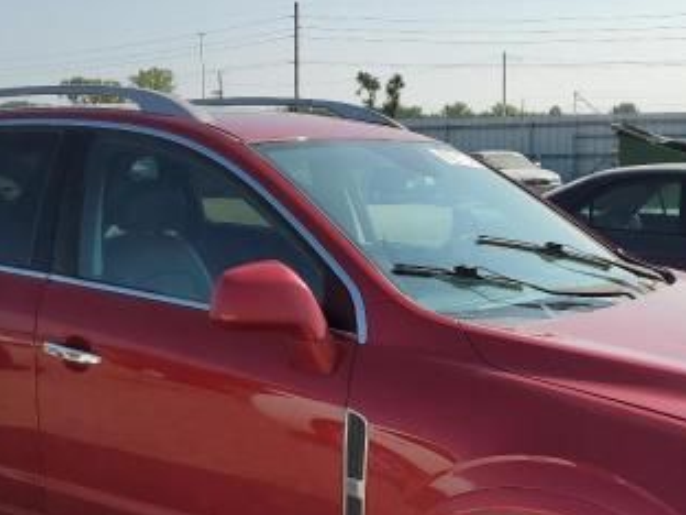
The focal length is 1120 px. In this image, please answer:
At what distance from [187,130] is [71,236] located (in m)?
0.50

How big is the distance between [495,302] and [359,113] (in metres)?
1.57

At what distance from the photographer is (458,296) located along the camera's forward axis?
303 cm

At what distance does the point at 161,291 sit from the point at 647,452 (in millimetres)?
1513

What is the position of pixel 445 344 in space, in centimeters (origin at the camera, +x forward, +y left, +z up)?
(271, -25, -21)

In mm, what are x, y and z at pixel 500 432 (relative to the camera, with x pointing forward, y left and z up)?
(2531, -362, -402)

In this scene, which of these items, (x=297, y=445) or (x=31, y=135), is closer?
(x=297, y=445)

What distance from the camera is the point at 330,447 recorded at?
2.78 meters

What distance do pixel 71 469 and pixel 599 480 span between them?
5.50 ft

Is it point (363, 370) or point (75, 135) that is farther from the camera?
point (75, 135)

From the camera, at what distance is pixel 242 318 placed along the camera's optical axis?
2.73 metres

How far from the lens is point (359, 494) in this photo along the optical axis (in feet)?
8.97

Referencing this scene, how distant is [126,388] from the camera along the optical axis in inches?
125

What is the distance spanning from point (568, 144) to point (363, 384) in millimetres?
36894

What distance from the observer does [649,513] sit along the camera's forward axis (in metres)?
2.30

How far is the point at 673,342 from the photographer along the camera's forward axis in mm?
2844

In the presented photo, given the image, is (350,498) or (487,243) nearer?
(350,498)

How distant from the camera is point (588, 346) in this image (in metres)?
2.68

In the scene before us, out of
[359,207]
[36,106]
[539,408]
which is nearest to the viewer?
[539,408]

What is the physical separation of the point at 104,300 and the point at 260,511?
824mm

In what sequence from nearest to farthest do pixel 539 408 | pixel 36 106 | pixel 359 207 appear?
pixel 539 408, pixel 359 207, pixel 36 106

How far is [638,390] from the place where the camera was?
249cm

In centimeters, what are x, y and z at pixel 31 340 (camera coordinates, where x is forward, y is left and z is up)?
(341, 94, -25)
